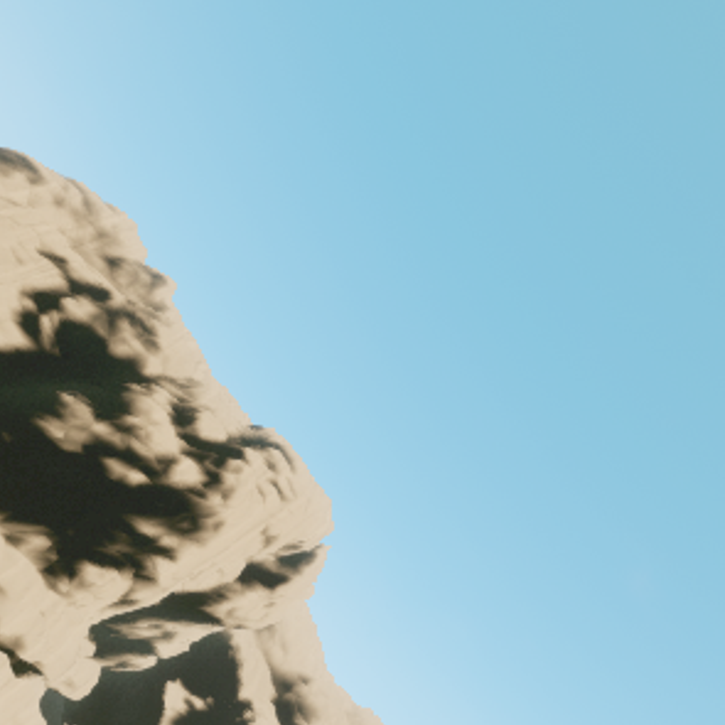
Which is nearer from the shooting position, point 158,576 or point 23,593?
point 23,593

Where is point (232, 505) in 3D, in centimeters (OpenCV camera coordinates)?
(-730, 826, 4421)

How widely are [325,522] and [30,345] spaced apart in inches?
807

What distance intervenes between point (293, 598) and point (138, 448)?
53.2 ft

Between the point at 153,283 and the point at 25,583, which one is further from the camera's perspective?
the point at 153,283

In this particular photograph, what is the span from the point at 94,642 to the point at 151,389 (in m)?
18.4

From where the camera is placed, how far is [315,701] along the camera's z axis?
66.4 meters

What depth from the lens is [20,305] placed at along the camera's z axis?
4911cm

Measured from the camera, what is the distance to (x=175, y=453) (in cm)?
4456

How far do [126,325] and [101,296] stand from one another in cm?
289

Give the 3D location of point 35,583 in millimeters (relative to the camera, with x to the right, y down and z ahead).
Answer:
(-15825, 10989, 38648)

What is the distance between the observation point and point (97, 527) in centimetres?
4147

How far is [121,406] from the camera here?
1754 inches

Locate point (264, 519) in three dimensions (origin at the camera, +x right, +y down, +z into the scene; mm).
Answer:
(-5901, 9672, 46870)

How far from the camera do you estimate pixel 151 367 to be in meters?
50.9

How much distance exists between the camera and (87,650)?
169 feet

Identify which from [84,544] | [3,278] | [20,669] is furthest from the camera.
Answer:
[3,278]

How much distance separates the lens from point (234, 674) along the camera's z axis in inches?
2465

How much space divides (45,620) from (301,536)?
1606 centimetres

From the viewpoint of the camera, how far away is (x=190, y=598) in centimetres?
4768

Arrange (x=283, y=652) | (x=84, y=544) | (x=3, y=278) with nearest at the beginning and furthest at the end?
(x=84, y=544), (x=3, y=278), (x=283, y=652)

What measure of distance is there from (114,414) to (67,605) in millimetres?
10300

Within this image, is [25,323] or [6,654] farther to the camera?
[25,323]
